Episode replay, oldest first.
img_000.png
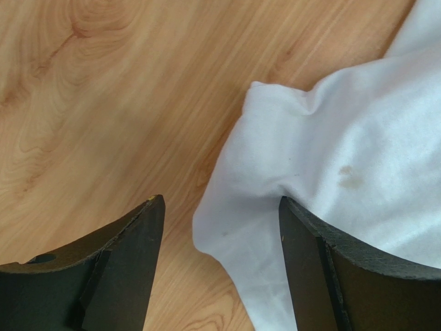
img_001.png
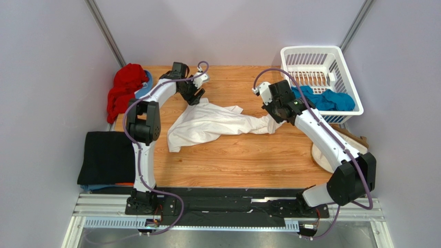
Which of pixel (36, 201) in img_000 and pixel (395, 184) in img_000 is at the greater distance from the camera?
Pixel (36, 201) in img_000

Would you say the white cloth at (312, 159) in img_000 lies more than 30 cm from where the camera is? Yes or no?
No

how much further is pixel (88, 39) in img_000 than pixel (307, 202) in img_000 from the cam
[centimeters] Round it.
3 cm

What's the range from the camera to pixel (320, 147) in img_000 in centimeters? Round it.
14 cm

